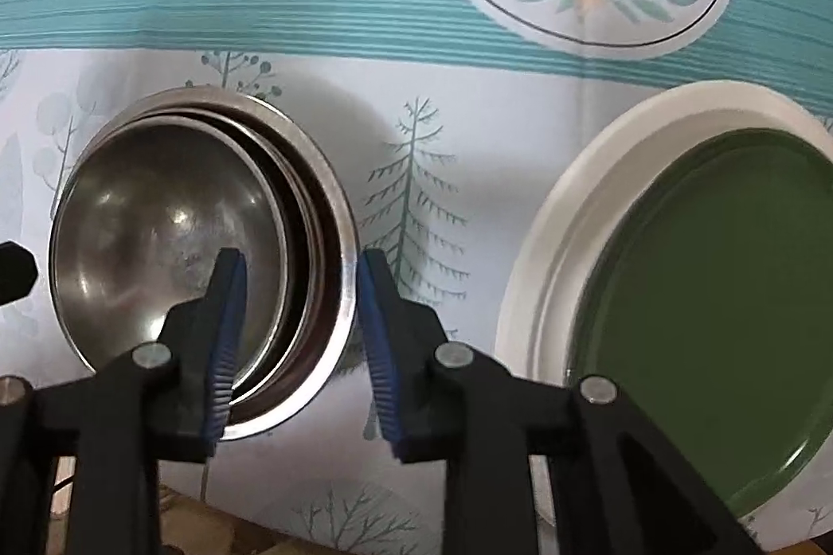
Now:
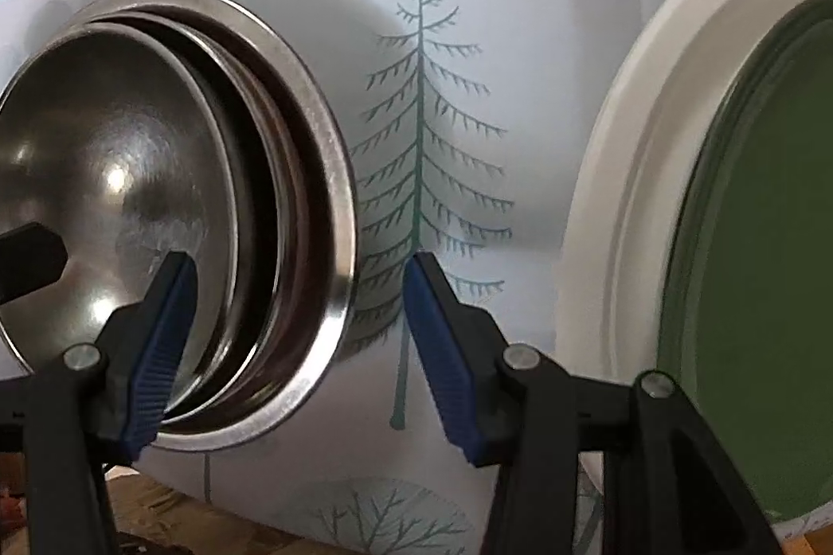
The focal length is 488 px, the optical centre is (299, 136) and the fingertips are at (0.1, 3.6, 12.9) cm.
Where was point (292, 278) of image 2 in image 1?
[310, 316]
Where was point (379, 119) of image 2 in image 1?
[375, 203]
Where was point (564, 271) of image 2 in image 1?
[501, 323]
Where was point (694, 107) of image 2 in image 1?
[613, 211]
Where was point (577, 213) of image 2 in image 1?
[513, 284]
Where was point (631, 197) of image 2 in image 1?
[555, 275]
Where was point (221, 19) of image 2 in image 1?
[269, 122]
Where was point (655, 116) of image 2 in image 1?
[580, 217]
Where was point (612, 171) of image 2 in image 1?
[542, 255]
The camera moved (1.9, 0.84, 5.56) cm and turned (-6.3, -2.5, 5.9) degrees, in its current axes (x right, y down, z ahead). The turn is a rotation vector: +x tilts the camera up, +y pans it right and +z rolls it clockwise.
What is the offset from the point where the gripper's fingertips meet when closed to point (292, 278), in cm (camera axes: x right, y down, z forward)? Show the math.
Same point in image 1: (310, 316)
Lens distortion: small
Corrected for the turn = (310, 316) rotated by (6.3, 2.5, -5.9) degrees = (346, 255)
Parallax in x = 346 - 292 = 54 px
Pixels from centre = 346 - 299 = 47 px
Depth = (focal length * move right - pixels from centre * move ahead) / parallax = (488 * 1.9 - 47 * 5.56) / 54 = (927.2 - 261.32) / 54 = 665.88 / 54 = 12.3 cm
Right of the camera = (x - centre x) * depth / focal length = (292 - 299) * 12.3 / 488 = -0.2 cm
Down from the camera = (y - centre y) * depth / focal length = (278 - 136) * 12.3 / 488 = 3.6 cm
From the fingertips = (right, down, depth) - fingertips = (-0.2, 3.6, 12.3) - (0.1, 3.6, 12.9) = (-0.3, 0.0, -0.6) cm
Between the fingers? yes
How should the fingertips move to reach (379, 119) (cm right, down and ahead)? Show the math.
Same point in image 1: (375, 203)
Lens distortion: small
Corrected for the turn = (375, 203) rotated by (6.3, 2.5, -5.9) degrees = (400, 140)
Parallax in x = 400 - 379 = 21 px
Pixels from centre = 400 - 299 = 101 px
Depth = (focal length * move right - pixels from centre * move ahead) / parallax = (488 * 1.9 - 101 * 5.56) / 21 = (927.2 - 561.56) / 21 = 365.64 / 21 = 17.4 cm
Right of the camera = (x - centre x) * depth / focal length = (379 - 299) * 17.4 / 488 = 2.9 cm
Down from the camera = (y - centre y) * depth / focal length = (119 - 136) * 17.4 / 488 = -0.6 cm
From the fingertips = (right, down, depth) - fingertips = (2.9, -0.6, 17.4) - (0.1, 3.6, 12.9) = (2.8, -4.2, 4.5) cm
Between the fingers? no
